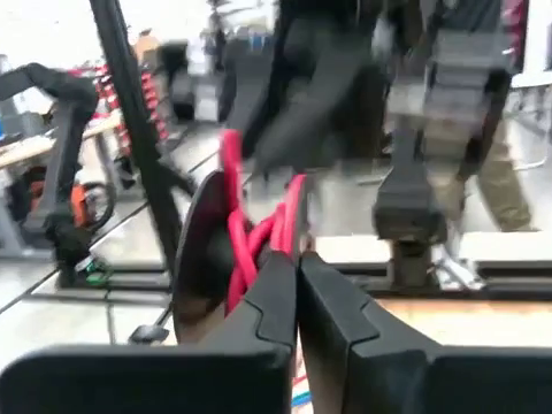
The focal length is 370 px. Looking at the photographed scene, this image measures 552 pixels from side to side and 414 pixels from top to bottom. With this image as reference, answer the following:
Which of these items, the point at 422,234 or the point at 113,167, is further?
the point at 113,167

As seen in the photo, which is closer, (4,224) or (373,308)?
(373,308)

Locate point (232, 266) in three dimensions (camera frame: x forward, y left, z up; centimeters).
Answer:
(12.8, 1.5, -2.0)

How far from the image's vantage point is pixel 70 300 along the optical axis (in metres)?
2.17

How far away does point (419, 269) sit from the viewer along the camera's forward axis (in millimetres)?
512

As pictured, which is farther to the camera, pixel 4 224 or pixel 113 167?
pixel 113 167

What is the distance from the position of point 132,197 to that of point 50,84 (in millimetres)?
3337

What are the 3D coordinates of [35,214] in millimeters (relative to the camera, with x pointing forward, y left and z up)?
(640, 430, -13)

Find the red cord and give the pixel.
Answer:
(239, 246)

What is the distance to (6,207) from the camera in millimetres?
2744

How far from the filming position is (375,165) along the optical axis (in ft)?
0.64

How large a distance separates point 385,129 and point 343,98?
35mm

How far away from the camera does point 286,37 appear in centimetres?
18.8

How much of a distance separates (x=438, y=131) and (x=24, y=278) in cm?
300.5

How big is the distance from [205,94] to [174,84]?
1.9cm

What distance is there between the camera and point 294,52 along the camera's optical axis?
185mm

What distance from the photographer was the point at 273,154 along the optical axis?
0.14 m

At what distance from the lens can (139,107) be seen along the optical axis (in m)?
0.51
